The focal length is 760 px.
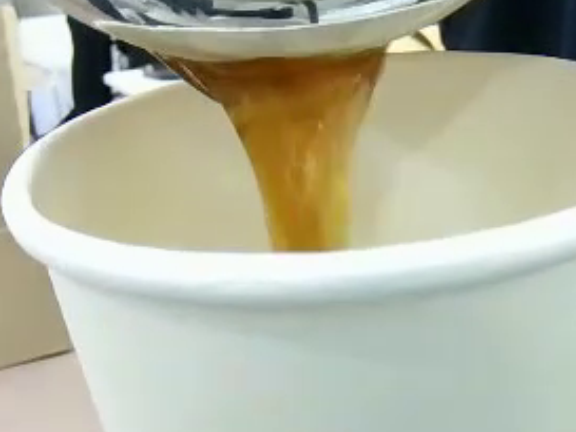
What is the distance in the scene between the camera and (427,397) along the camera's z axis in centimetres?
6.4

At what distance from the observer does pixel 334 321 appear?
6.1cm

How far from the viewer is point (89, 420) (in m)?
0.410

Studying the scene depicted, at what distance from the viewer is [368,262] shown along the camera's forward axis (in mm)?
58

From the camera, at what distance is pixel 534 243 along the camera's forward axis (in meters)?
0.059

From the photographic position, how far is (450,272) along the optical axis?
0.190ft

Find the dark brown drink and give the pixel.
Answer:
(302, 152)

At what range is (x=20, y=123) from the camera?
0.536 metres
